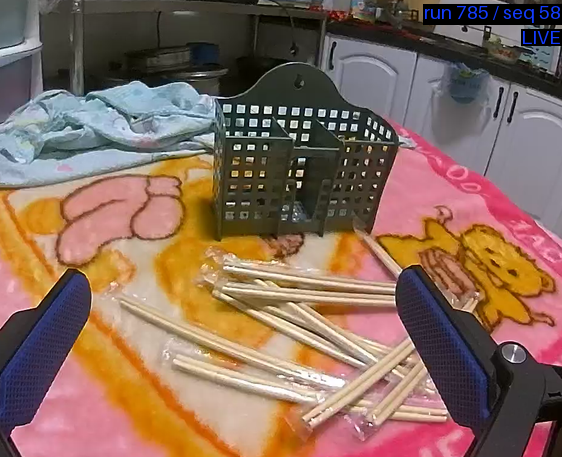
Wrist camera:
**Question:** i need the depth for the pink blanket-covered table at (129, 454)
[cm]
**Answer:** The pink blanket-covered table at (129, 454) is at a depth of 17.5 centimetres.

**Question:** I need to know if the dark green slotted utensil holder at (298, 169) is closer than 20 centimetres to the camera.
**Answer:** no

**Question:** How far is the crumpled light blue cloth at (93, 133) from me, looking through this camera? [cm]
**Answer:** The estimated depth of the crumpled light blue cloth at (93, 133) from the camera is 45.8 centimetres.

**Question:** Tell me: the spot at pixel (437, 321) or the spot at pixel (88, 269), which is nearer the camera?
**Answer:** Of the spot at pixel (437, 321) and the spot at pixel (88, 269), the one in front from the camera's view is the spot at pixel (437, 321).

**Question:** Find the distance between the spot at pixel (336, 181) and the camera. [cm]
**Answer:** The z-distance from the camera to the spot at pixel (336, 181) is 36.3 centimetres.

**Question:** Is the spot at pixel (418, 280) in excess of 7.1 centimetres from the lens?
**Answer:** yes

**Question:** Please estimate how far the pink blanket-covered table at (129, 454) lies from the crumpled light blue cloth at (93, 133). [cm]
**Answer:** Measured point to point, the pink blanket-covered table at (129, 454) and the crumpled light blue cloth at (93, 133) are 42.4 centimetres apart.

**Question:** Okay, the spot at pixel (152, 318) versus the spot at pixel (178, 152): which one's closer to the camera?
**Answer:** Between the spot at pixel (178, 152) and the spot at pixel (152, 318), the nearer to the camera turns out to be the spot at pixel (152, 318).

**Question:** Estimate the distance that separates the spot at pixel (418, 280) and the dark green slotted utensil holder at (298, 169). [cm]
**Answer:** From the spot at pixel (418, 280) to the dark green slotted utensil holder at (298, 169) it is 26.3 centimetres.

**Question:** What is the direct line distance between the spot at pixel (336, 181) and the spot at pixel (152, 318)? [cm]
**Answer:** The Euclidean distance from the spot at pixel (336, 181) to the spot at pixel (152, 318) measures 21.3 centimetres.

